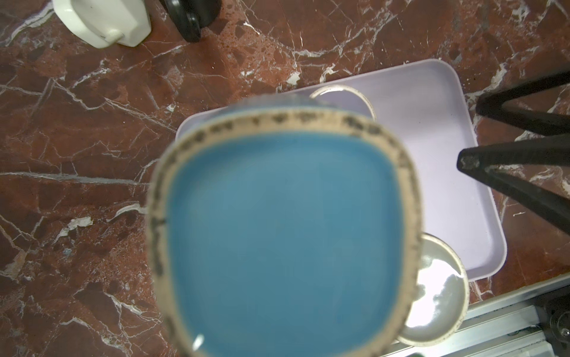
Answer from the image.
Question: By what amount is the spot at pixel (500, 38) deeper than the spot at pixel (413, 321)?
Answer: The front-to-back separation from the spot at pixel (413, 321) back to the spot at pixel (500, 38) is 13.9 cm.

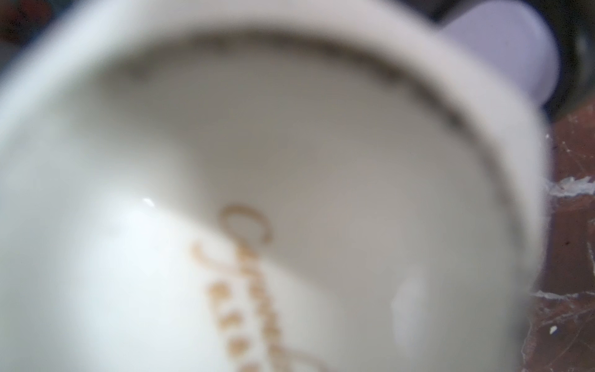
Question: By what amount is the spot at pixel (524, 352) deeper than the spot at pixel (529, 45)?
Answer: The front-to-back separation from the spot at pixel (529, 45) back to the spot at pixel (524, 352) is 5.6 cm.

